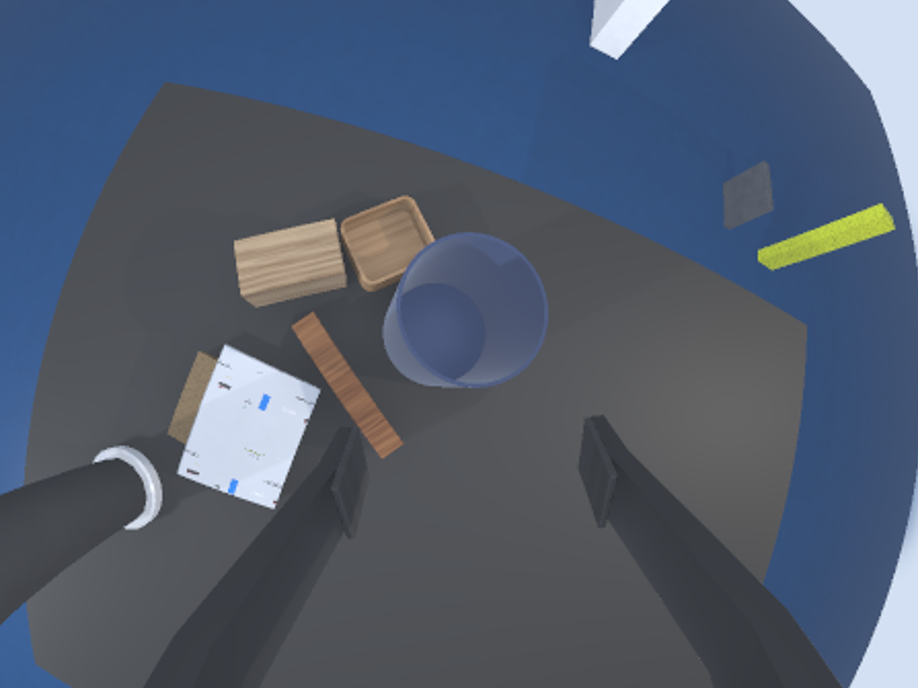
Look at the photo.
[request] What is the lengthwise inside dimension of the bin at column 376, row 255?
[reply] 0.077 meters
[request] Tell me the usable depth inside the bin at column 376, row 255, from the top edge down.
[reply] 0.030 meters
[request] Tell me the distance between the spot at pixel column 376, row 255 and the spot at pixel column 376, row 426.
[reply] 0.179 meters
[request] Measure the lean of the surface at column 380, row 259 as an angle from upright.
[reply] 90°
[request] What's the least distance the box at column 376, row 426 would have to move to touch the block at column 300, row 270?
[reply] 0.027 meters
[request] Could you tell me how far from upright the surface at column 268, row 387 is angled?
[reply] 70°
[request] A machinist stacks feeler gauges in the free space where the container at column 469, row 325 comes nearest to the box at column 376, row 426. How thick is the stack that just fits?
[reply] 0.039 meters
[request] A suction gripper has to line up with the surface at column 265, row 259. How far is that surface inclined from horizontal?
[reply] 0°
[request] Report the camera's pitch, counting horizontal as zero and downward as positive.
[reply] 75°
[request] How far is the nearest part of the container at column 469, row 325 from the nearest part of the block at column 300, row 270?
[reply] 0.050 meters
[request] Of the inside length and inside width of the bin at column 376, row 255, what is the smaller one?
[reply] 0.068 meters
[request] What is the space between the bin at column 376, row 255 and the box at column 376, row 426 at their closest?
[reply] 0.057 meters
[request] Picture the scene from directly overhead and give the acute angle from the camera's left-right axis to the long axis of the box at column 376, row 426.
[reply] 54°
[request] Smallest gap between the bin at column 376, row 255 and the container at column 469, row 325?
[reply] 0.011 meters
